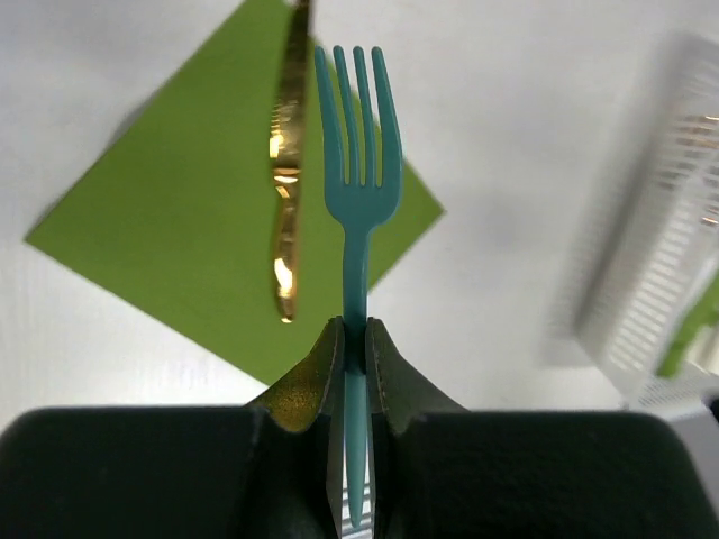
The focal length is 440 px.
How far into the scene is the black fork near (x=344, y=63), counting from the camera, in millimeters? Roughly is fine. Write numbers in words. Black fork not visible
Check whether the distance from the camera to the teal fork near (x=357, y=191) is below 80 millimetres. No
